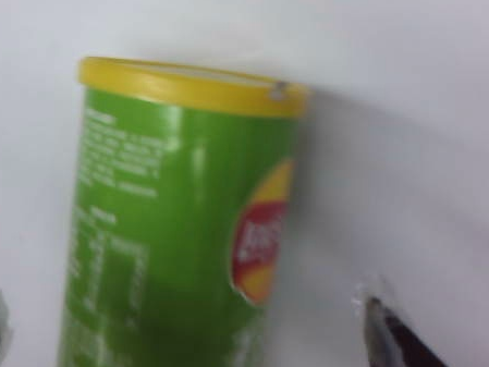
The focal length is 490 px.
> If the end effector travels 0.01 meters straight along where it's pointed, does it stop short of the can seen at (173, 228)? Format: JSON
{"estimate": true}
